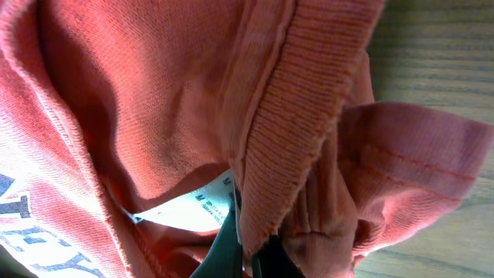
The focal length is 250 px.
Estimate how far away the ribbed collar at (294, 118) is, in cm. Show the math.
Actual size ≈ 2.3 cm
Endpoints: (258, 104), (328, 132)
Size in the image = √((328 − 258)² + (132 − 104)²) = 75 px
Distance = focal length × actual size ÷ size in the image = 250 × 2.3 ÷ 75 = 7.7 cm
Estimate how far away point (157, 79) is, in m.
0.080
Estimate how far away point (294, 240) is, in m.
0.086
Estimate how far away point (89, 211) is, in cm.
9.3
